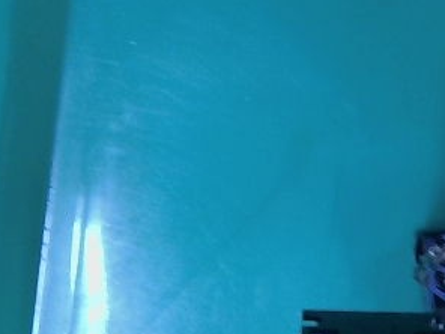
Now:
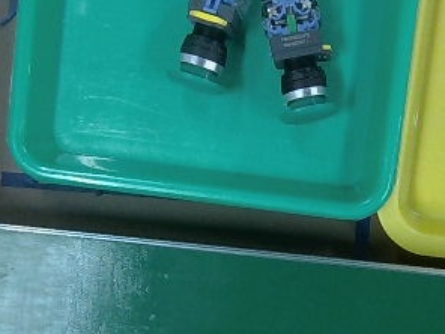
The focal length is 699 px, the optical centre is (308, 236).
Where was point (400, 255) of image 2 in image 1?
out of view
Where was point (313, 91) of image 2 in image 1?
out of view
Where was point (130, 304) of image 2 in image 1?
out of view
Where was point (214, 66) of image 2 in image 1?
out of view
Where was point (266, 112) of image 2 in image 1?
out of view
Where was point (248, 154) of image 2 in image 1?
out of view
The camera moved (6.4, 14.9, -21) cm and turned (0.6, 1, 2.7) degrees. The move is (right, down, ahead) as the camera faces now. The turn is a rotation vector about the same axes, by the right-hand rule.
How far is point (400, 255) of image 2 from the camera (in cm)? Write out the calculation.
Match in image 1: out of view, so can't triangulate
Depth ≈ 48.9 cm
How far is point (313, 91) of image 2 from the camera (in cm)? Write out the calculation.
Match in image 1: out of view, so can't triangulate
Depth ≈ 44.1 cm
